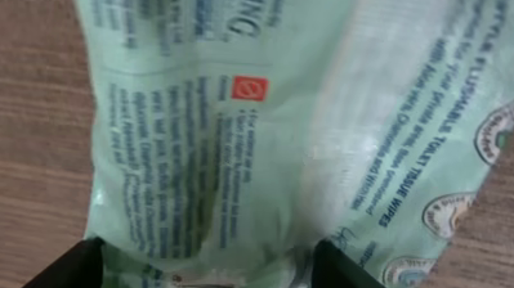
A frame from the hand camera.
Camera-to-mint-green wipes pack at (316, 45) range?
Approx. 82 mm
is the mint-green wipes pack at (316, 45) more right than the gripper fingers
True or false?
True
Gripper frame: the mint-green wipes pack at (316, 45)'s up/down offset from the tool axis?
48 mm up
